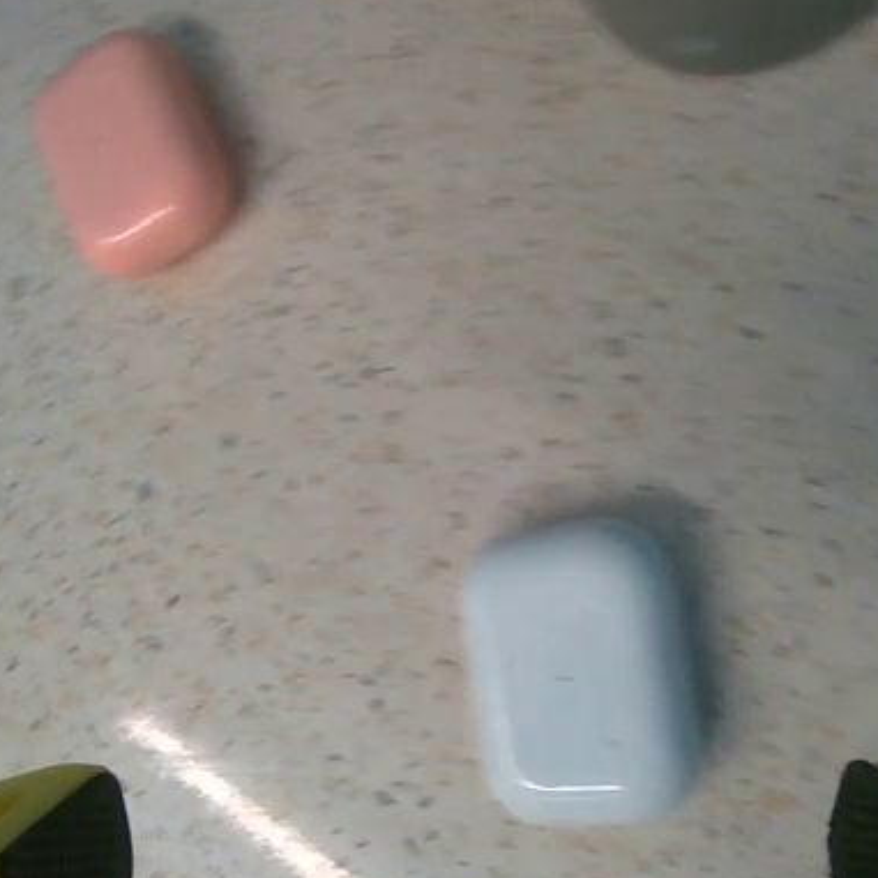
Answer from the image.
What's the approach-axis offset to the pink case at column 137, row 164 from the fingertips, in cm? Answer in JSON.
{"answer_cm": 15.8}
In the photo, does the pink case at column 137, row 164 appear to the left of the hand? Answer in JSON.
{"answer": true}
